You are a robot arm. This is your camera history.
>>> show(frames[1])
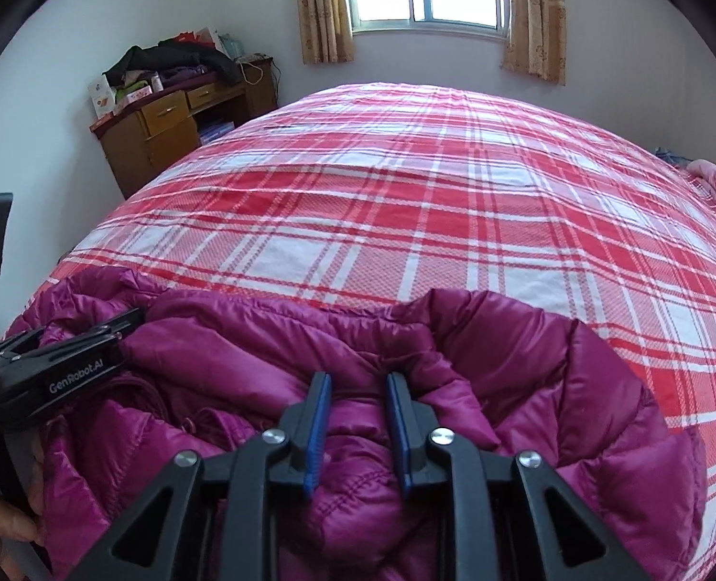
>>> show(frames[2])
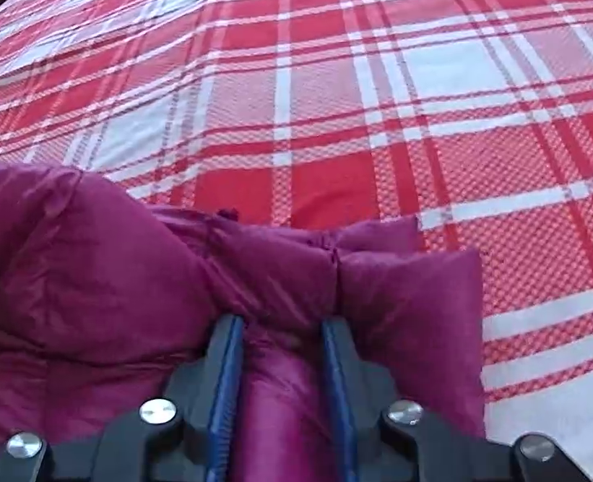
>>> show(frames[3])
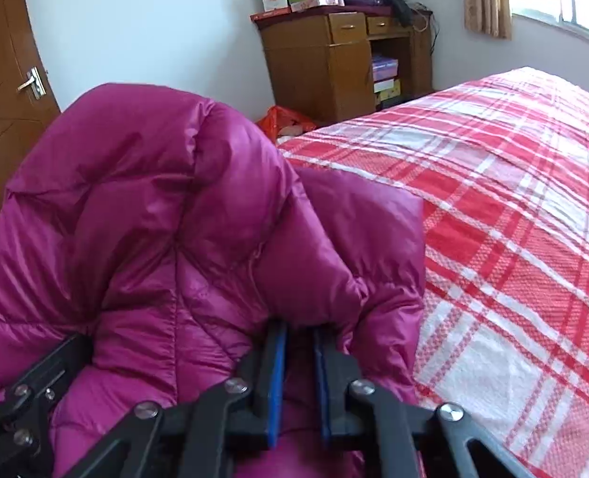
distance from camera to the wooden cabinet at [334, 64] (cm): 129.5
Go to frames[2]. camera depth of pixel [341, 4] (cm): 26.2
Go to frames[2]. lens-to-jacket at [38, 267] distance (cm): 10.8
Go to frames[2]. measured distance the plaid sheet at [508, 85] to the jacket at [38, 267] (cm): 20.7
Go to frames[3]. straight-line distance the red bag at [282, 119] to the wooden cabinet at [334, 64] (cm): 42.8
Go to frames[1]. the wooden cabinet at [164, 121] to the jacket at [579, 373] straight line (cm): 167.8
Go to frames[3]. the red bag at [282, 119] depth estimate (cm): 154.0
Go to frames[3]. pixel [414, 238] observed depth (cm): 12.5
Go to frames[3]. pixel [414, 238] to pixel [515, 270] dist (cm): 7.9
